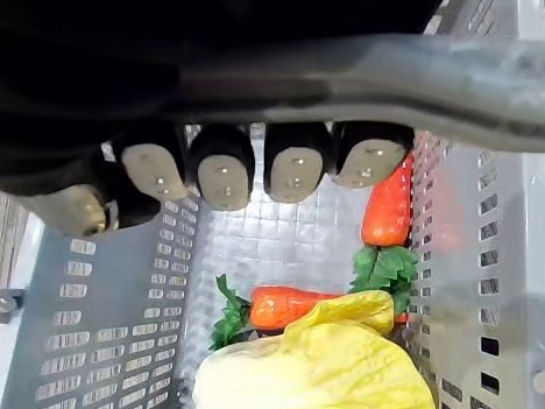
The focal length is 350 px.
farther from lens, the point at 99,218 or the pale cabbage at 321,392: the pale cabbage at 321,392
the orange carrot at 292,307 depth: 0.310m
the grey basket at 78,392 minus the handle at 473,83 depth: 0.166m
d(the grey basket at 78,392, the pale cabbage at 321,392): 0.174m
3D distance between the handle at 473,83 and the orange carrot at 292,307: 0.272m
